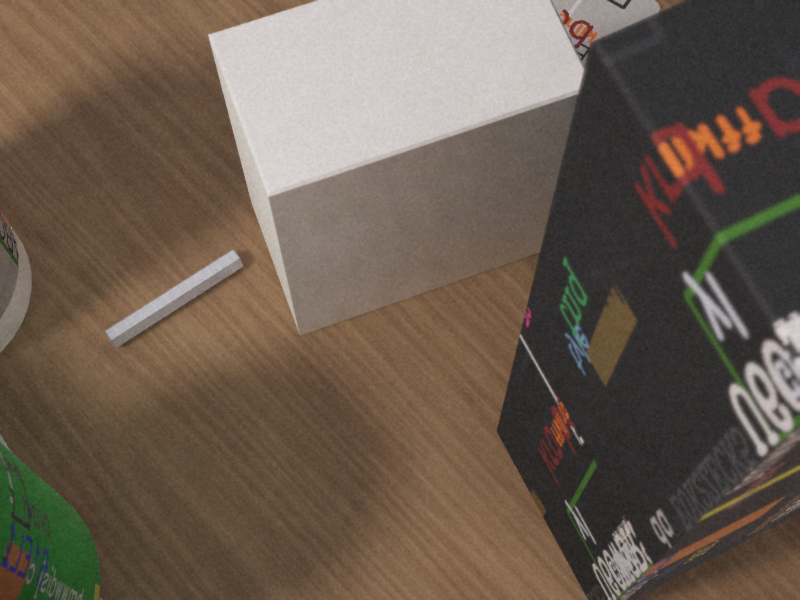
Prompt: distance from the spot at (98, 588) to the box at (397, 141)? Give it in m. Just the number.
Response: 0.157

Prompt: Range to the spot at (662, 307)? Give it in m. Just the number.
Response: 0.210

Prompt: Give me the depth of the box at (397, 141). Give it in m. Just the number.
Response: 0.313

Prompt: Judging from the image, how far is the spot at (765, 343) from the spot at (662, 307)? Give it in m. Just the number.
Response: 0.033

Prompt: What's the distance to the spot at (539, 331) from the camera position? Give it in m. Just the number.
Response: 0.290

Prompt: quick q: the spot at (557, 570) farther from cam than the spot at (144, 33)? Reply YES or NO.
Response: NO

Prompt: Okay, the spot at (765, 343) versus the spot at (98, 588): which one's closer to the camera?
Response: spot at (765, 343)

